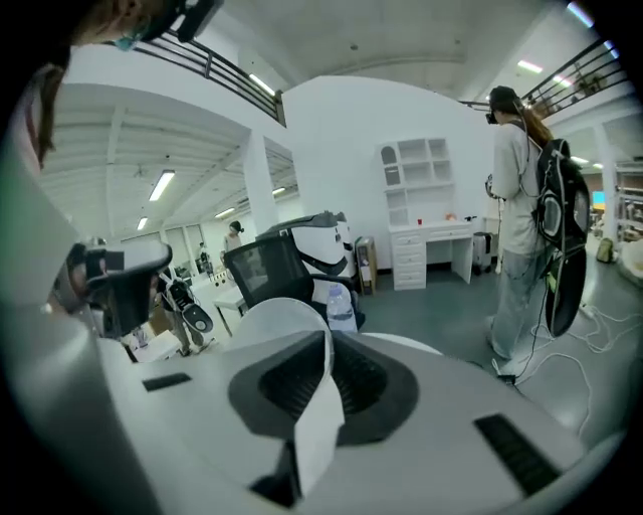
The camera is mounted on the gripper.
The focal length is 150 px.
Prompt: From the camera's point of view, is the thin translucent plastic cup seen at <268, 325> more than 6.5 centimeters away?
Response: Yes.

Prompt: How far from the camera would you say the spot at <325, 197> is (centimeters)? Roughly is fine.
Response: It's roughly 229 centimeters from the lens.

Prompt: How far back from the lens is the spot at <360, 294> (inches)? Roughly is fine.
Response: Around 73 inches.

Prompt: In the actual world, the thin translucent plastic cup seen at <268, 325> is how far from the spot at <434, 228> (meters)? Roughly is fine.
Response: It's about 1.83 meters.

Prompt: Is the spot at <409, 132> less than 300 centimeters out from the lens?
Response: Yes.

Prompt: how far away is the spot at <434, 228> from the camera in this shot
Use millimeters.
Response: Depth: 1443 millimeters.

